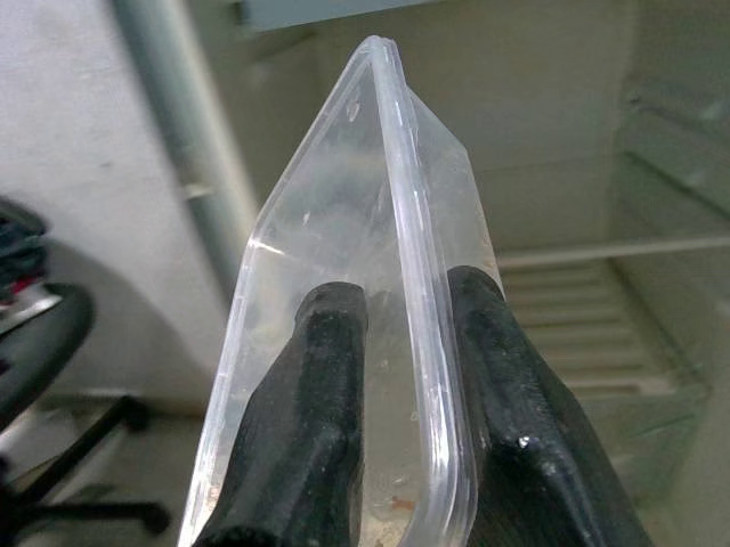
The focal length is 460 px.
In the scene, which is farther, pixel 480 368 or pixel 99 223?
pixel 99 223

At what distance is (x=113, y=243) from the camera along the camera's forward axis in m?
0.875

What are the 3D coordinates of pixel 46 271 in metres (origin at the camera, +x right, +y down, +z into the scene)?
(-0.567, 0.004, 0.818)

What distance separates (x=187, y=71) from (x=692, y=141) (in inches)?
17.77

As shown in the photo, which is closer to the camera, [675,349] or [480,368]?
[480,368]

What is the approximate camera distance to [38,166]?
82.3cm

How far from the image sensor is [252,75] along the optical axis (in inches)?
12.27

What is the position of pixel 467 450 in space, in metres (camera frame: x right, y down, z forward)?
(0.015, 0.026, 0.065)

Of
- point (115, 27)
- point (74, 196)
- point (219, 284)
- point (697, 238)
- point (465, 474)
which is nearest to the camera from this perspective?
point (465, 474)

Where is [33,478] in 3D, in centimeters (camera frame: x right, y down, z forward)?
(-66.9, 42.4, 93.3)

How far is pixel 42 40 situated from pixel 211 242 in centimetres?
64.8

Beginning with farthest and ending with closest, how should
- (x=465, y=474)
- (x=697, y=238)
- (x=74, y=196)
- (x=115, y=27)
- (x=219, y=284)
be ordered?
(x=74, y=196) > (x=697, y=238) > (x=219, y=284) > (x=115, y=27) > (x=465, y=474)

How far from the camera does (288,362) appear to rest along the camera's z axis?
0.067m

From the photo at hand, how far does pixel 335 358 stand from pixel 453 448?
21mm

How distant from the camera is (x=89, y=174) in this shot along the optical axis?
2.672 feet

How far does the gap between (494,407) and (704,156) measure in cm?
48.4

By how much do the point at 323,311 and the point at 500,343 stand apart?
2.8 cm

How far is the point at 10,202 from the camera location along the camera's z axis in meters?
0.823

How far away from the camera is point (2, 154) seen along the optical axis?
2.691 feet

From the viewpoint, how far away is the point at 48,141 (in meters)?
0.795

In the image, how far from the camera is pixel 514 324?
0.236 ft

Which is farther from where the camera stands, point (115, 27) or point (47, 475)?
point (47, 475)
